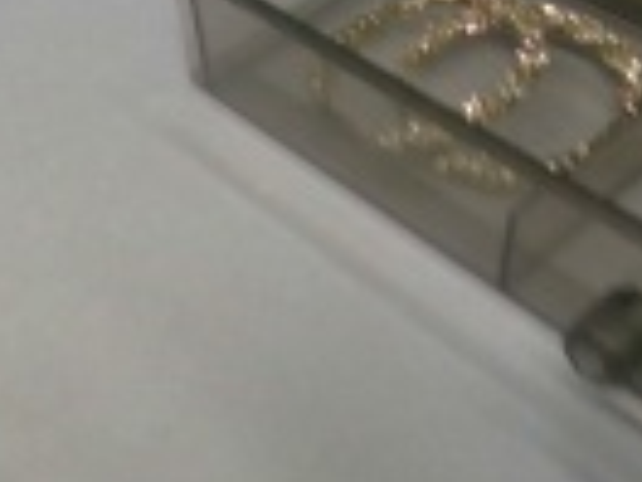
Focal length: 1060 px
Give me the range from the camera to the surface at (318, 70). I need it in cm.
Approximately 18.0 cm.

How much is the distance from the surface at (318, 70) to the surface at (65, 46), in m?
Approximately 0.073 m.

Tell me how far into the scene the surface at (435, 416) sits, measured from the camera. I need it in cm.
Approximately 16.2 cm.

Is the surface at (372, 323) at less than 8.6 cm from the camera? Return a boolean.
False

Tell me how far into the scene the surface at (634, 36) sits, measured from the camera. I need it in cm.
Approximately 21.8 cm.

